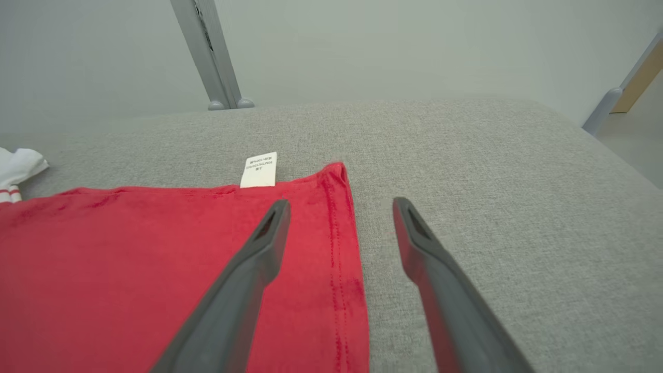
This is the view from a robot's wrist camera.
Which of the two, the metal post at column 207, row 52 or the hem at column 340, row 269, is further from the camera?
metal post
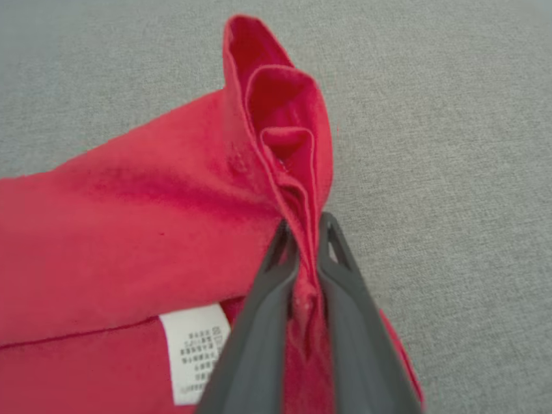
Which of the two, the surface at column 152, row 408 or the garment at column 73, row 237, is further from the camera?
garment at column 73, row 237
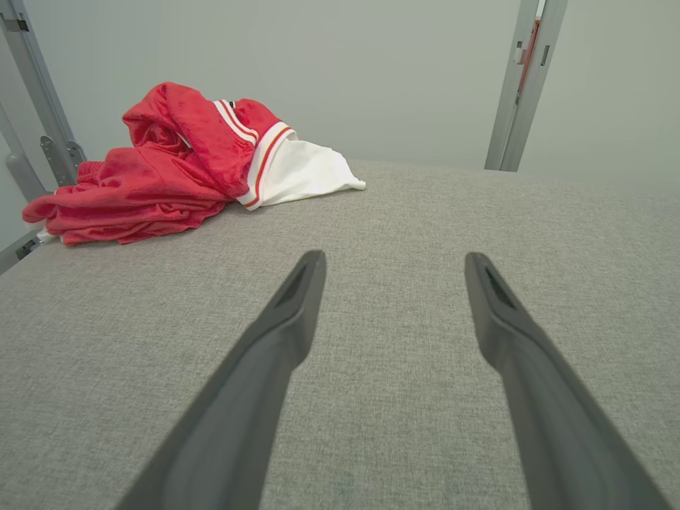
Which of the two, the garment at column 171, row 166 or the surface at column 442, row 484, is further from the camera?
garment at column 171, row 166
